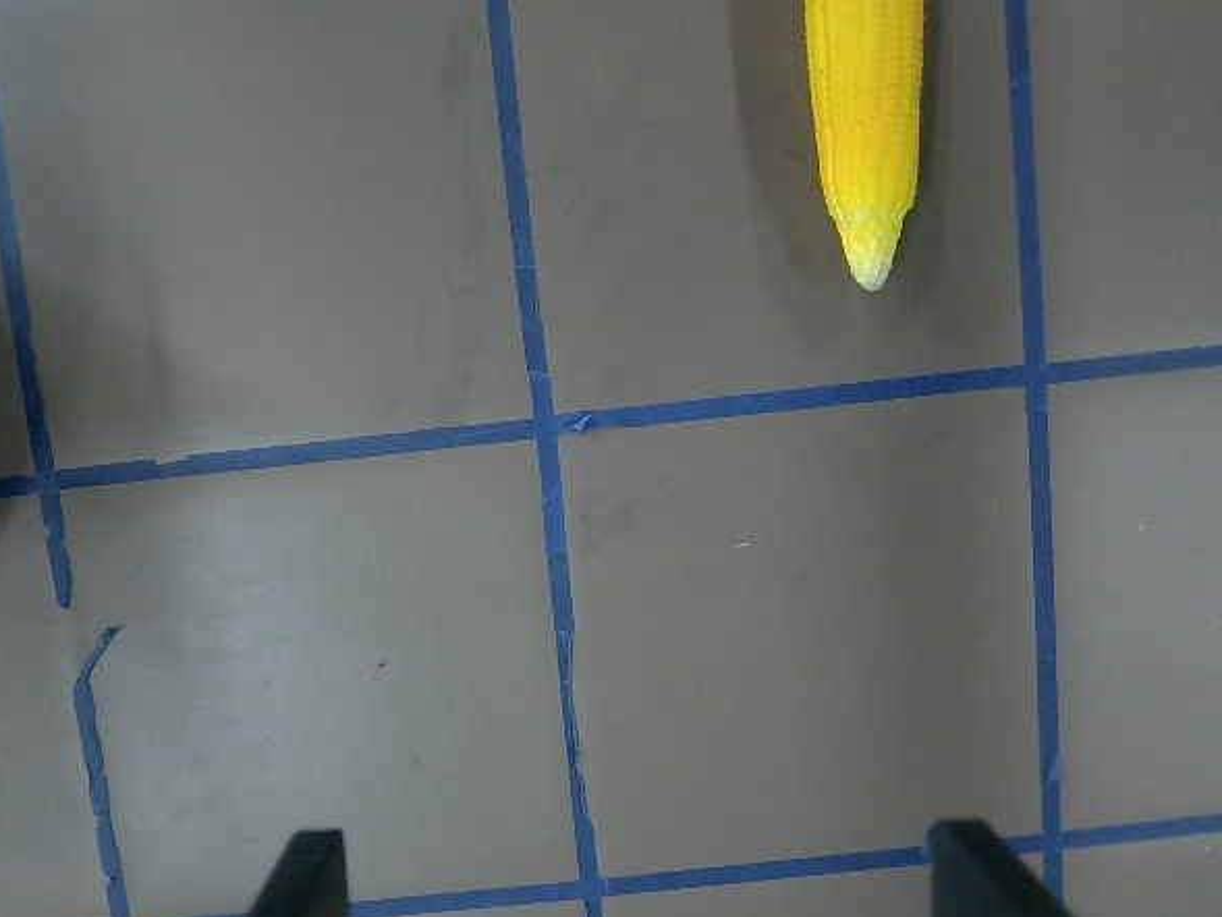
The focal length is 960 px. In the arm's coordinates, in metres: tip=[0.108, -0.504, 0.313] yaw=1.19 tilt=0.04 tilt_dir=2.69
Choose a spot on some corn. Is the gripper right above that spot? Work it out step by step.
Corn: at (864, 42)
Going straight down, the gripper lands at: (591, 579)
Error right in the image ≈ 0.116 m
Error up in the image ≈ 0.230 m
Image right, in the arm's axes = (cos(yaw), sin(yaw)) = (cos(1.19), sin(1.19)) = (0.372, 0.928)
Image up, in the arm's axes = (-sin(yaw), cos(yaw)) = (-0.928, 0.372)
Move = error right × image right + error up × image up = 0.116 × (0.372, 0.928) + 0.230 × (-0.928, 0.372) = (-0.170, 0.193) m
Goal = tip + move = (0.108, -0.504) + (-0.170, 0.193) = (-0.062, -0.311) m
Length of the move = √((-0.170)² + 0.193²) = 0.257 m
Lined up (within 0.02 m)? 0.257 ≥ 0.02, so no
